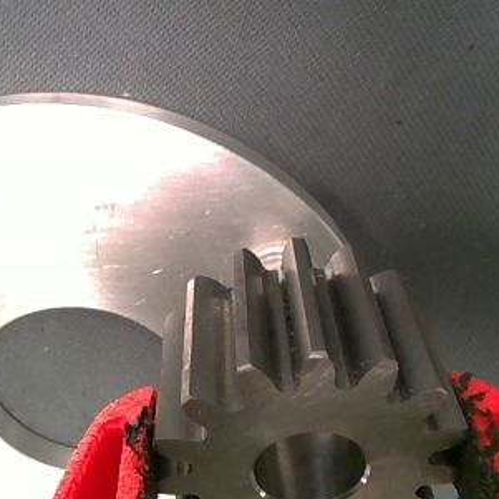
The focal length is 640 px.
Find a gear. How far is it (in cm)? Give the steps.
Position in the image: (309, 416)
Endpoints: (162, 386), (459, 411)
Size in pixels = √((459 − 162)² + (411 − 386)²) = 298 px
Actual size ≈ 3.9 cm
Depth = focal length × actual size ÷ size in pixels = 640 × 3.9 ÷ 298 = 8.4 cm
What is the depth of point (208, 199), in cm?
12.4
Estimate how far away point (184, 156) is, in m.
0.12
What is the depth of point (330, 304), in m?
0.09
